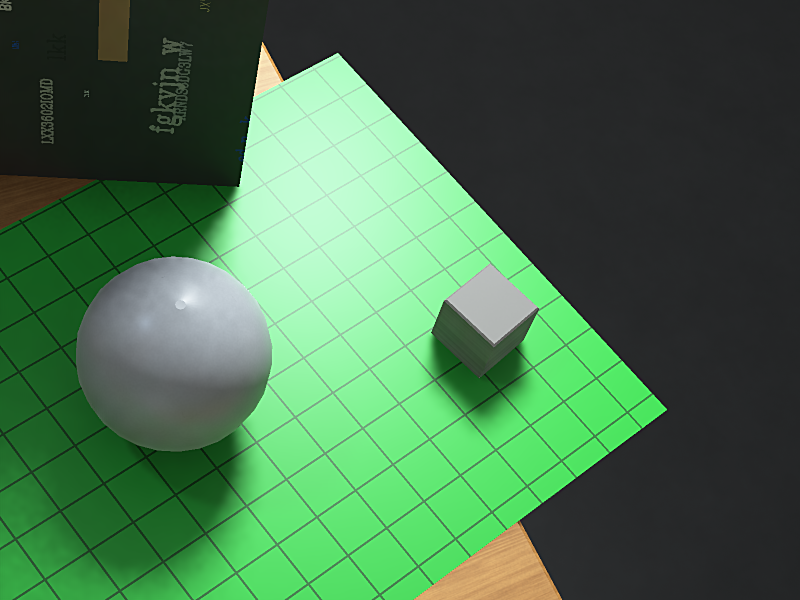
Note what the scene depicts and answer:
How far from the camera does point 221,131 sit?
0.58 metres

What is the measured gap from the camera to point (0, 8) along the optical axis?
515 mm

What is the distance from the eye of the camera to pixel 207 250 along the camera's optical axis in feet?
1.95

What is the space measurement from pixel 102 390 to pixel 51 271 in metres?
0.09

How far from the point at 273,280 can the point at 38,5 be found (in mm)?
140

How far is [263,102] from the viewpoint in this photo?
0.64 m

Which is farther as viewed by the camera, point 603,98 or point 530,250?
point 603,98

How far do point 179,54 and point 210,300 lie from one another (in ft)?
0.30

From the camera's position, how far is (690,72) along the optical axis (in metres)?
1.87

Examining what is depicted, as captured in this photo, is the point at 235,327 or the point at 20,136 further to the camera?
the point at 20,136

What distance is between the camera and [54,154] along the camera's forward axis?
1.923 feet

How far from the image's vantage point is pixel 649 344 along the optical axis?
1660mm

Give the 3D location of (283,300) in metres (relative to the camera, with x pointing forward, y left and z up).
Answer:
(0.590, 0.044, 0.000)

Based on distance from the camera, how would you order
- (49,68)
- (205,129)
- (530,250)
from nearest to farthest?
(49,68) < (205,129) < (530,250)

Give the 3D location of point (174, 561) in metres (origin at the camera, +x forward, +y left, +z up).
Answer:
(0.529, 0.077, -0.089)

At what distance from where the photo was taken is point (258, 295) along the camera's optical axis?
0.59 metres

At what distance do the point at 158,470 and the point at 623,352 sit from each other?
1.15 meters

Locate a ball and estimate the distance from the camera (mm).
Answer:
[173,354], 499 mm
